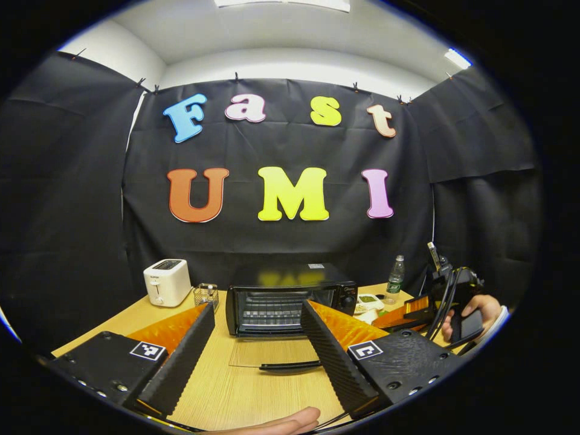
Tell me the distance between the surface at column 252, row 212 and the surface at column 284, row 304. No need to be exact. Tell me briefly. ~0.47 m
which one closer to camera, the surface at column 238, row 323 or the surface at column 386, row 212? Answer in a sentence. That would be the surface at column 238, row 323.
Work out how far the surface at column 284, row 100 is from the camera's viewpoint. No need to be exact. Tell me briefly. 0.88 m from the camera.
Quick one: depth of the surface at column 341, row 145? No need to be exact. Answer in a sentence. I'd say 0.92 m.
Can you tell if the surface at column 252, row 212 is closer to the camera than the surface at column 284, row 304? no
i need the depth for the surface at column 286, row 262
No need to be exact. Tell me briefly. Roughly 0.84 m from the viewpoint.
Between the surface at column 341, row 145 and the surface at column 286, row 262, how far is it? No need to be exact. Tell me briefly. About 0.72 m apart.
distance from the surface at column 386, row 212 to the surface at column 284, row 100? No need to be exact. Tell me briefly. About 0.86 m.
